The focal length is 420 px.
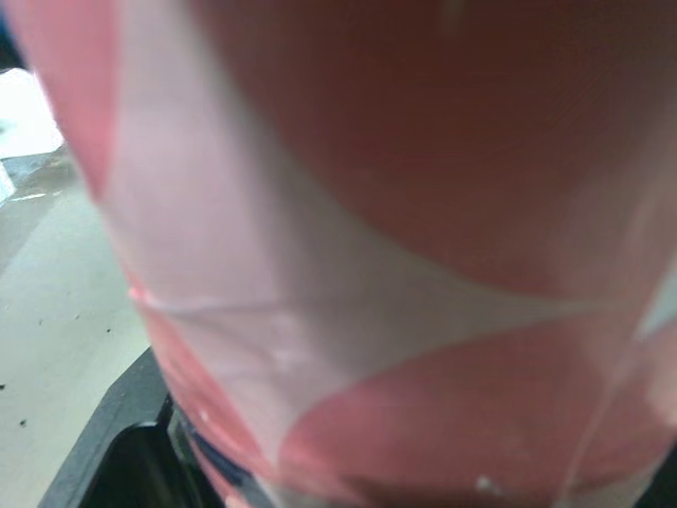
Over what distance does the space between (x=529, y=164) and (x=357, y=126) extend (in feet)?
0.064

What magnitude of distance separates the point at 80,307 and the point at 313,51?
0.406ft

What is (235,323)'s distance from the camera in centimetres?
5.2

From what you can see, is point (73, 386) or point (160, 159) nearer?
point (160, 159)

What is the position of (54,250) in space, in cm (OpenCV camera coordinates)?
(-10.9, -0.1, 15.6)

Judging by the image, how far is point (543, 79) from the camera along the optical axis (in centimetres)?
4.3

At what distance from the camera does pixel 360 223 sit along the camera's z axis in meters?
0.047

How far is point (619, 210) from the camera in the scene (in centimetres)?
4.9

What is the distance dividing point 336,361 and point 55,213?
182 millimetres

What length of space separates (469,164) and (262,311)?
29 mm

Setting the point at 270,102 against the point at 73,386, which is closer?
the point at 270,102

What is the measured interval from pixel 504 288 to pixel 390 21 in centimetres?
3.2

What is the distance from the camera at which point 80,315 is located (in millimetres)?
127

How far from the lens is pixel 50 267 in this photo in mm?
148

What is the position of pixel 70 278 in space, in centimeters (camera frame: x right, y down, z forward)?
(-9.3, 0.9, 14.2)

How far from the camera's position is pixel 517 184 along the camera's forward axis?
4.7cm

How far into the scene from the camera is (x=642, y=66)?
0.043 m

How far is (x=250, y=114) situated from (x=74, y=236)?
15.2 cm

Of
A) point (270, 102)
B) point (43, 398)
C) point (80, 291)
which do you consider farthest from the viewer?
point (80, 291)

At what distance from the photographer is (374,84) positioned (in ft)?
0.145

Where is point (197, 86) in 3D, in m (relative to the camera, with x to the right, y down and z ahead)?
(-0.016, -0.019, 0.046)

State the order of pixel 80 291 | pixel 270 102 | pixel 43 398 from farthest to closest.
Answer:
1. pixel 80 291
2. pixel 43 398
3. pixel 270 102

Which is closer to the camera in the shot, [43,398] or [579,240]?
[579,240]
